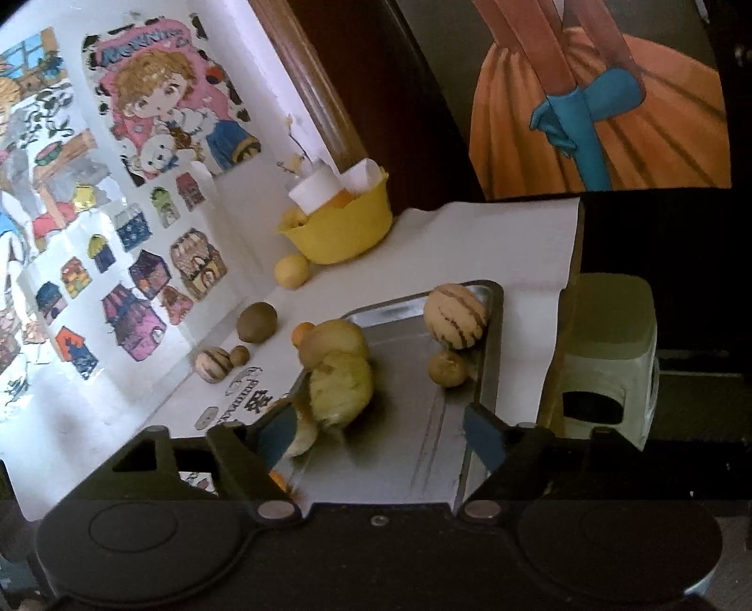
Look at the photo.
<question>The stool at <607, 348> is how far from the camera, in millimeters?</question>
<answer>538 millimeters</answer>
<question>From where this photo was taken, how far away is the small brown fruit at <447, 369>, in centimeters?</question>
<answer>25.8 centimeters</answer>
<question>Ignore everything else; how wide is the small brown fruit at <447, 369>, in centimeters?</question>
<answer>3.1 centimeters</answer>
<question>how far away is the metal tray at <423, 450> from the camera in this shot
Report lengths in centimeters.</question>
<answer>23.7 centimeters</answer>
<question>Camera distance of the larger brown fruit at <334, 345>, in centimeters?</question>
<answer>32.0 centimeters</answer>
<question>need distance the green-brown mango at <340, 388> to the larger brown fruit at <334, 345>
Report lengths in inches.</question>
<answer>2.4 inches</answer>
